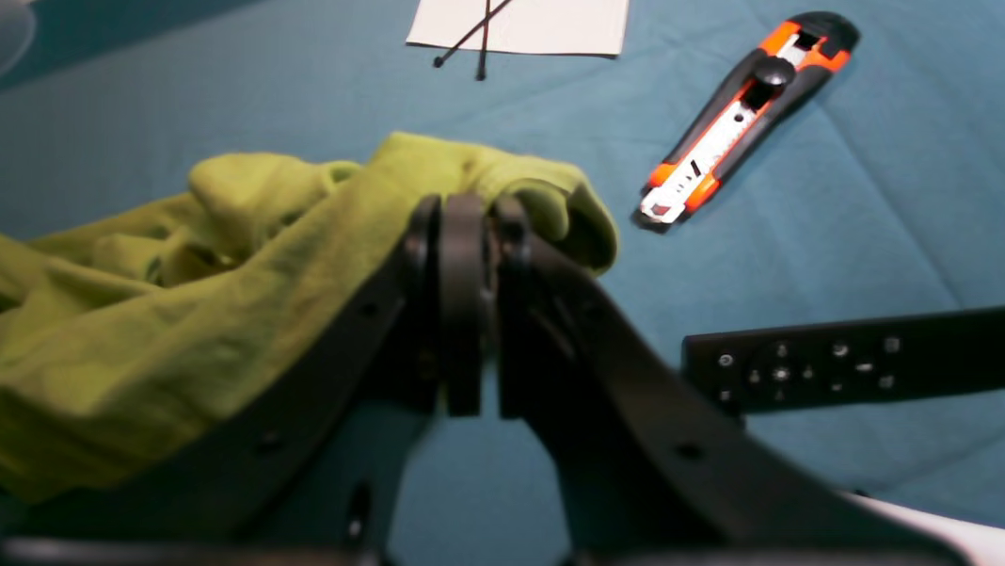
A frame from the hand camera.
Sweeping your eyes left to right across the picture, which one do you see second, the white paper card seen at <566, 17> or the black remote control?
=> The black remote control.
If a second camera were placed far out along the first camera's view direction, facing back at it, which object would it see as more distant, the black remote control or the white paper card seen at <566, 17>?
=> The black remote control.
Suppose the black remote control gets packed so it sits right over the white paper card seen at <566, 17>. In the photo, does the black remote control move right or left?
=> Left.
